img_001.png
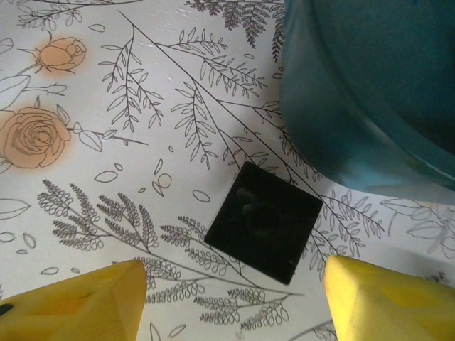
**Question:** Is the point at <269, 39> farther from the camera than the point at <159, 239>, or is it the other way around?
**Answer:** The point at <269, 39>, it's more distant.

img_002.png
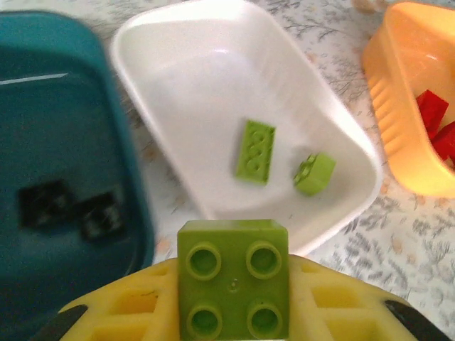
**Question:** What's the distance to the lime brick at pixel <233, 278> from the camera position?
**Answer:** About 76mm.

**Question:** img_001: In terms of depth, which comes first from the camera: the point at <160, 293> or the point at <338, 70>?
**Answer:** The point at <338, 70>.

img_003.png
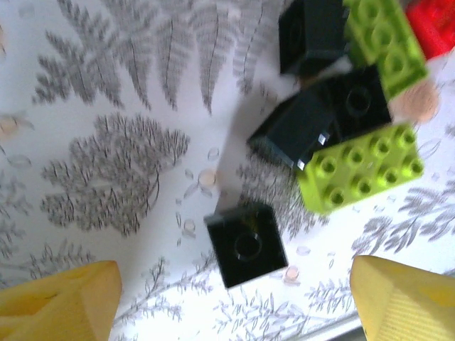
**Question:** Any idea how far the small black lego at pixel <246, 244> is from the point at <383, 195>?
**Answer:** Somewhere around 94mm.

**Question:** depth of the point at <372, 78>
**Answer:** Roughly 137mm from the viewpoint.

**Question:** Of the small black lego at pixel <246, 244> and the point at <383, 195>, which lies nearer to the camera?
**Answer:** Looks like the small black lego at pixel <246, 244>.

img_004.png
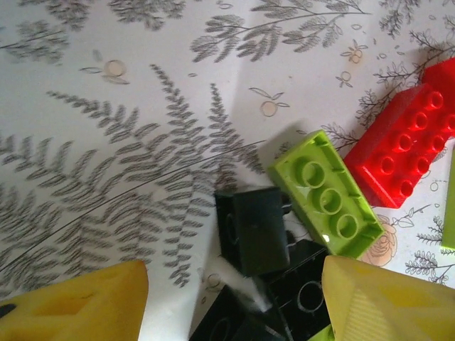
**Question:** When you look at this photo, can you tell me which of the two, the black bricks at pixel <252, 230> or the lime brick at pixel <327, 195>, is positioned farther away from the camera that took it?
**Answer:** That would be the lime brick.

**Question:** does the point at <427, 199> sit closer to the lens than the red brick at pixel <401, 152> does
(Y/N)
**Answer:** N.

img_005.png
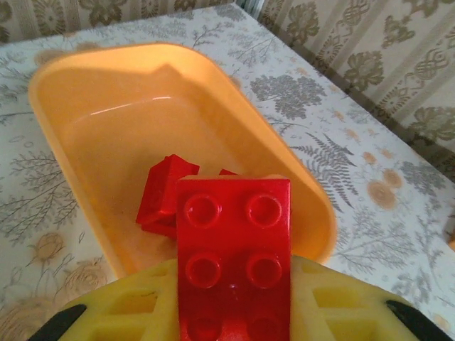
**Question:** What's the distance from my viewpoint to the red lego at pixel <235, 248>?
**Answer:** Somewhere near 72mm.

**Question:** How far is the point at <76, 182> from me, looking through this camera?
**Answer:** 167mm from the camera.

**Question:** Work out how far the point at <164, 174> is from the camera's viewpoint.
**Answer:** 214mm.

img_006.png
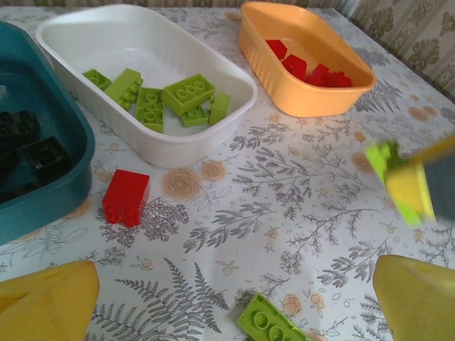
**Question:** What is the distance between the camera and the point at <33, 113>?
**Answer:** 287mm from the camera.

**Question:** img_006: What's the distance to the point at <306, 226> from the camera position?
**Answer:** Roughly 307mm from the viewpoint.

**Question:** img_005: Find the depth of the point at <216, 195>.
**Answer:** That's 72mm.

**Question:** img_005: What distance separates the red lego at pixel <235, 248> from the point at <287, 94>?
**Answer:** 361mm

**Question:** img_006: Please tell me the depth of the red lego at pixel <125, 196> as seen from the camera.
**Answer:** Approximately 245mm.

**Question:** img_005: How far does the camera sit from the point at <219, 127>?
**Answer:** Estimated at 293mm.

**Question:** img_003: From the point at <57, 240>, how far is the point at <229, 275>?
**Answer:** About 84mm, straight-line.

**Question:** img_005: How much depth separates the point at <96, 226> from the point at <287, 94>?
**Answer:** Just about 241mm.

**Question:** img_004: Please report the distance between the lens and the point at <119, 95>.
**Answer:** About 119mm from the camera.

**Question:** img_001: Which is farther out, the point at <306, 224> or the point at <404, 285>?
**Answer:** That's the point at <306, 224>.

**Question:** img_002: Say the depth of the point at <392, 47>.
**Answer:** I'd estimate 304mm.

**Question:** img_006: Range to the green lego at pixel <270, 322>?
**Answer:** It's about 231mm away.

